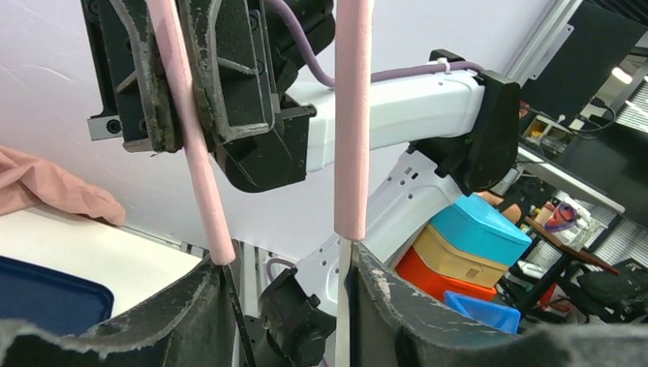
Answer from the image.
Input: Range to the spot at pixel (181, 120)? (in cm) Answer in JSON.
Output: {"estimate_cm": 9.7}
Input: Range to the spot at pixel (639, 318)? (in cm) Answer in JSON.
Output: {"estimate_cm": 321.8}
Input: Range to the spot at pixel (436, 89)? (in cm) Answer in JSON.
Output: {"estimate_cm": 36.5}
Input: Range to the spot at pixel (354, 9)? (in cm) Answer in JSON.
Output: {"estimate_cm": 10.1}
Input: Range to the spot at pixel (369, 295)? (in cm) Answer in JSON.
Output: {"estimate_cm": 9.5}
